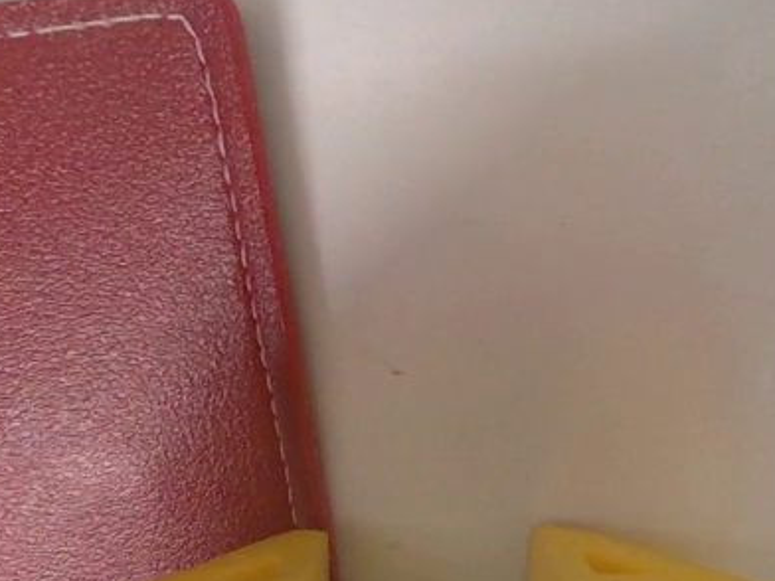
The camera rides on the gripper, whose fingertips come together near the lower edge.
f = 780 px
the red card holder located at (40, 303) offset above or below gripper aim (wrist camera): up 0.03 m
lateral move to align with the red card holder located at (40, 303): left 0.05 m
